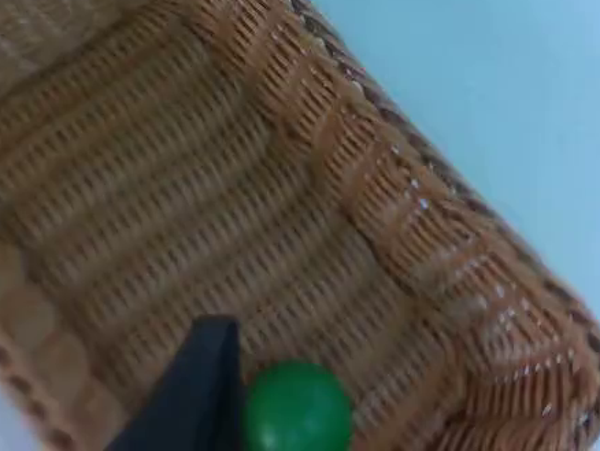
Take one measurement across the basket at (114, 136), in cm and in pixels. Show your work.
Physical size ≈ 18.2 cm
Opposite edges: (26, 415), (385, 99)
Size in pixels = √((385 - 26)² + (415 - 99)²) = 478 px
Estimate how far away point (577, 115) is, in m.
0.42
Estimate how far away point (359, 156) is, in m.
0.36
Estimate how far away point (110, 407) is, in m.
0.33
